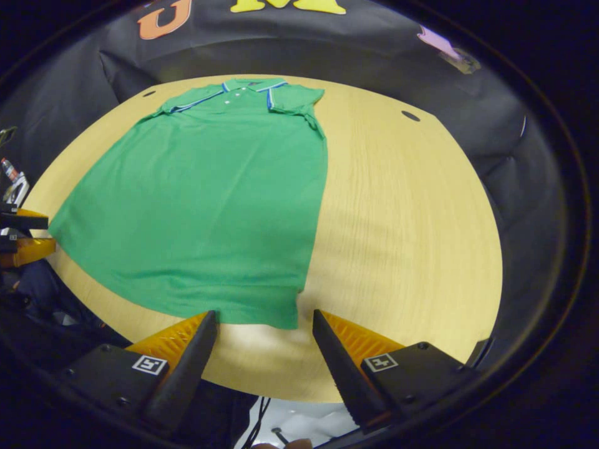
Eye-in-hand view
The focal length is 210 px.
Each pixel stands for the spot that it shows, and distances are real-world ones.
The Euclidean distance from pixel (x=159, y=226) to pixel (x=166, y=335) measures 13.2 cm.
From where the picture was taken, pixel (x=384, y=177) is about 24.8 cm away.
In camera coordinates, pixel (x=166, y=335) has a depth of 8.4 cm.
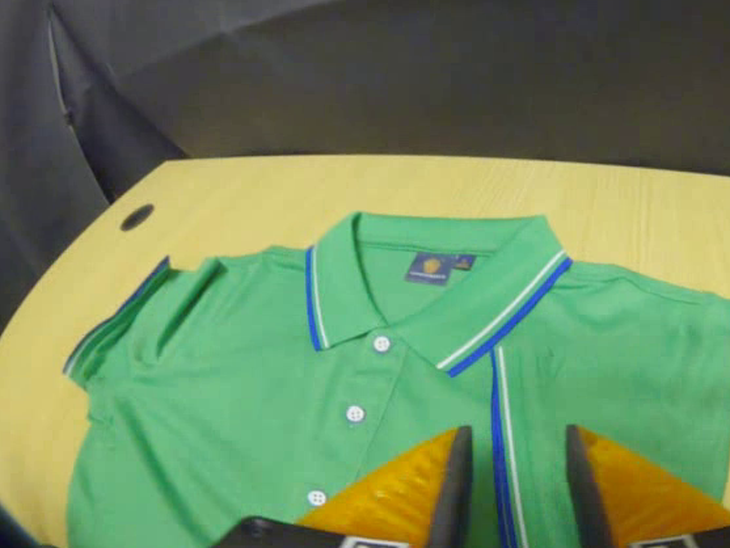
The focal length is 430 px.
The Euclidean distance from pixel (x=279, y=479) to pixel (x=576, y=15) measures 36.9 cm.
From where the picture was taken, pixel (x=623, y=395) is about 16.1 cm away.
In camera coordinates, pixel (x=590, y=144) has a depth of 29.3 cm.
